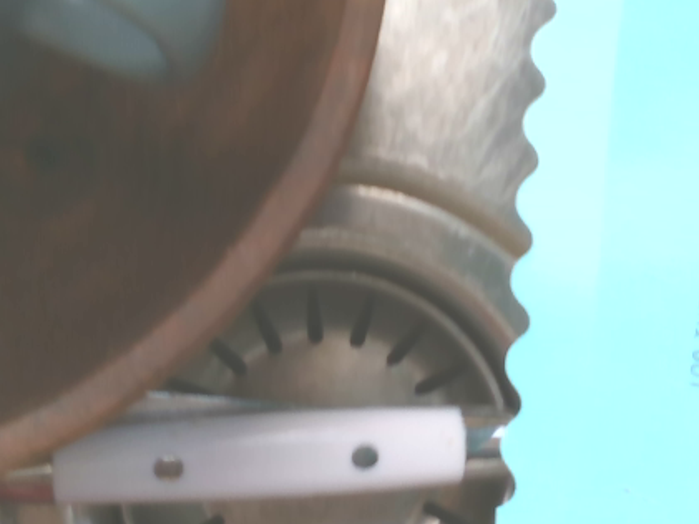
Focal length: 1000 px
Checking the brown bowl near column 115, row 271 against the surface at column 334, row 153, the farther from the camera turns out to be the brown bowl near column 115, row 271.
